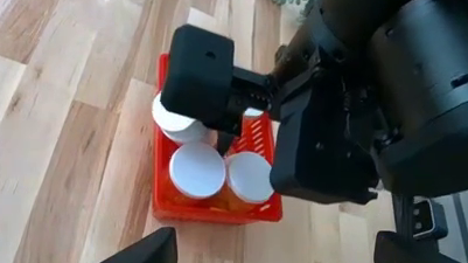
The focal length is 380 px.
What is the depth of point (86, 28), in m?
0.384
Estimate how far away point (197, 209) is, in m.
0.300
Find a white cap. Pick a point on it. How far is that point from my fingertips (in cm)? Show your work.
Where the fingertips would meet: at (282, 250), depth ≈ 11.0 cm
White cap: at (196, 163), depth ≈ 29.8 cm
Ahead = object depth - fingertip depth = 29.8 - 11.0 = 18.8 cm
Right of the fingertips ≈ -5.0 cm
Down from the fingertips ≈ -3.6 cm
Total distance = sqrt(ahead^2 + right^2 + down^2) = sqrt(18.8^2 + (-5.0)^2 + (-3.6)^2) = 19.8 cm
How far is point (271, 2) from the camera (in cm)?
56.2
